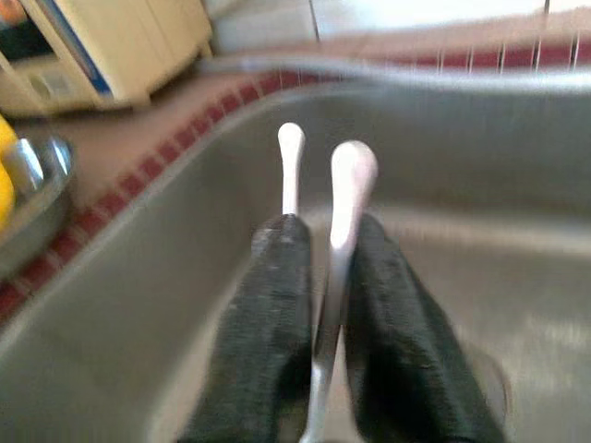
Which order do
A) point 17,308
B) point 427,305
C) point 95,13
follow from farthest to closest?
point 95,13 > point 17,308 > point 427,305

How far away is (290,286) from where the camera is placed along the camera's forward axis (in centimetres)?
6.4

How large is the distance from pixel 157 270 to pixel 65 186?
0.292 ft

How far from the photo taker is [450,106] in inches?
10.15

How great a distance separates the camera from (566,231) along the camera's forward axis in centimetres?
28.4

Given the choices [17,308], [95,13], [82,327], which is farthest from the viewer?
[95,13]

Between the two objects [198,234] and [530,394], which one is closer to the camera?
[530,394]

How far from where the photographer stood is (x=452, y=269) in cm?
31.5

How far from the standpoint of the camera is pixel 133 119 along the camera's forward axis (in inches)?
13.29

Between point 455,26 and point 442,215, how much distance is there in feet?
0.512

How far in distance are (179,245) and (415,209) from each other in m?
0.206

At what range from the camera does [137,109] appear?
33.0 centimetres

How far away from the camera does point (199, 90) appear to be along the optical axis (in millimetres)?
347

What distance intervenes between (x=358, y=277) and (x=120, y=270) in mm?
216

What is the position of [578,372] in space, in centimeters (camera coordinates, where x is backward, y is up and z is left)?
(-24.0, -10.2, -18.5)

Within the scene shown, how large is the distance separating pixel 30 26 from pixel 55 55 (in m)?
0.024

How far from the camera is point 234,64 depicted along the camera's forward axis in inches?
13.99

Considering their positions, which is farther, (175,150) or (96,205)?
(175,150)

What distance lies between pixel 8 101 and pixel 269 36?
270 mm

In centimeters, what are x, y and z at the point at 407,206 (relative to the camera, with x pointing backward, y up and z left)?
(-33.7, 0.9, -10.2)

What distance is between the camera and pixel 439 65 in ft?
0.855

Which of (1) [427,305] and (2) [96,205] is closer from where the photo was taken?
(1) [427,305]

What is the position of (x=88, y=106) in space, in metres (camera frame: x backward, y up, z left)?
(-0.333, 0.099, 0.187)
